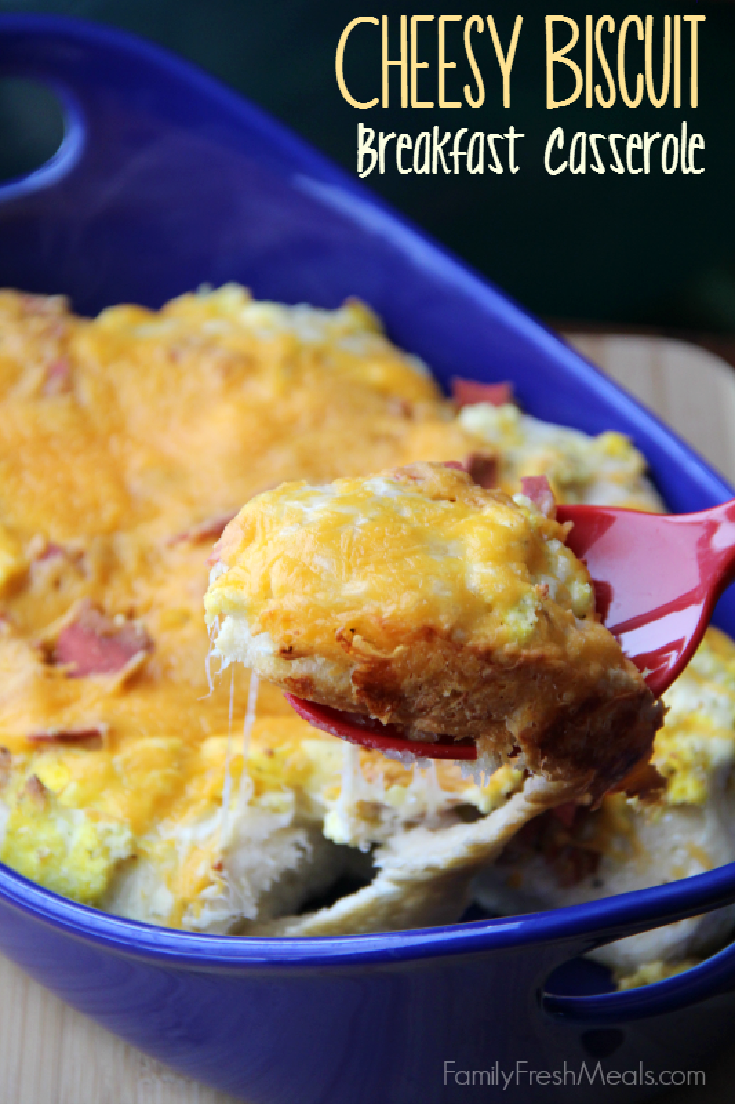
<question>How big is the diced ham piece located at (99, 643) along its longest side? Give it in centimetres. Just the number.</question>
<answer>1.8</answer>
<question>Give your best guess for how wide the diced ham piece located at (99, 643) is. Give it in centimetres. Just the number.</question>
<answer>1.3</answer>
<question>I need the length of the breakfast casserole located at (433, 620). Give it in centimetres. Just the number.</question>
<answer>7.1</answer>
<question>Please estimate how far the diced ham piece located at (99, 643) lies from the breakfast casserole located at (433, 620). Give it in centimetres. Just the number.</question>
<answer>9.4</answer>
